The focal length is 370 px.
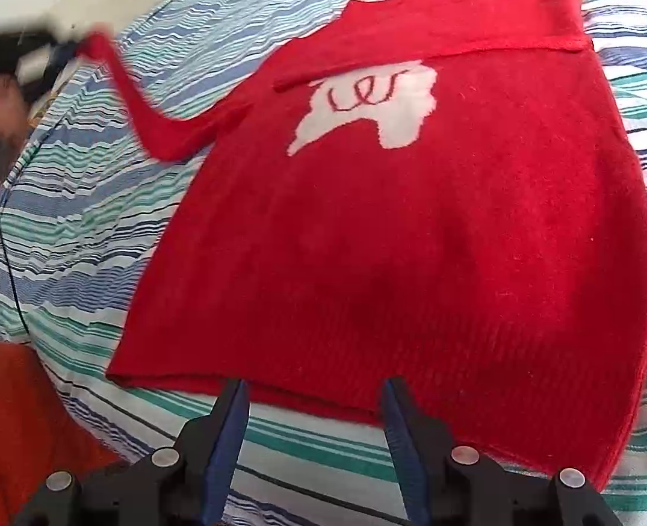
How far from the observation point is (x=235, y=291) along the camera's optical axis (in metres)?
0.23

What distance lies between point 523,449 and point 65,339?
0.40 meters

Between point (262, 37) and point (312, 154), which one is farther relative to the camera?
point (262, 37)

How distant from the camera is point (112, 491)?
59mm

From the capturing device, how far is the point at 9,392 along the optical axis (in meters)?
0.27

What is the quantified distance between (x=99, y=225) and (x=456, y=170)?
1.499 feet

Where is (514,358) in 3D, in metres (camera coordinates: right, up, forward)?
(0.078, -0.038, 0.132)

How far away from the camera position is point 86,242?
1.442 feet

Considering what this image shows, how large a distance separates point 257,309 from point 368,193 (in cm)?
9.7

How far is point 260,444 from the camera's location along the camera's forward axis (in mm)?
175

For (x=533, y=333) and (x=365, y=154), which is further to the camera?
(x=365, y=154)

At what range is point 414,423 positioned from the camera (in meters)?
0.09

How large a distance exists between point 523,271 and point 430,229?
0.06m

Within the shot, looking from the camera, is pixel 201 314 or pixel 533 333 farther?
pixel 201 314

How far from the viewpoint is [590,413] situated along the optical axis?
104 millimetres

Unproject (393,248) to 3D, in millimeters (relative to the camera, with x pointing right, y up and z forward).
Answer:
(37, 8, 195)

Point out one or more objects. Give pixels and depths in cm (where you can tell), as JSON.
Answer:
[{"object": "small red sweater", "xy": [415, 239], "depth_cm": 19.0}, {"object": "orange fleece garment", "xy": [0, 449]}, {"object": "sleeve", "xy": [150, 118]}]

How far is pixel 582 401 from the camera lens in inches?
4.27
